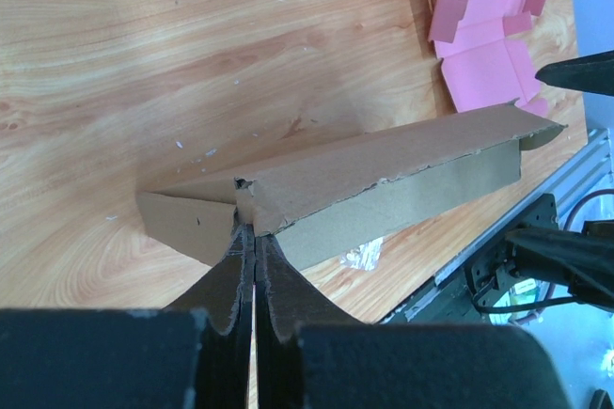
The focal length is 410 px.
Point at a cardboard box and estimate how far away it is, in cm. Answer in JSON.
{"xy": [332, 195], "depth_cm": 15.0}
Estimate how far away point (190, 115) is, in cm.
27.4
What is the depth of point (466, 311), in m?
0.457
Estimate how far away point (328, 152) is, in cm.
17.2
